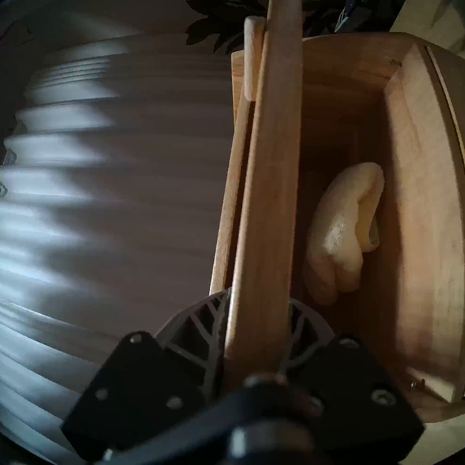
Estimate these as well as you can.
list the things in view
wooden container, wooden bar, pale curved object, black gripper, grey ridged surface, dark leaves
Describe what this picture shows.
A wrist-camera view of a dark gripper at a wooden bar over an open wooden container with a pale, curved object inside, next to a grey ridged surface.
how long is the object located at <341, 234> actually, not in the image
Use millimeters. Roughly is fine. Don't use digits.
two hundred ten millimetres
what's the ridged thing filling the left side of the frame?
a grey, ridged surface
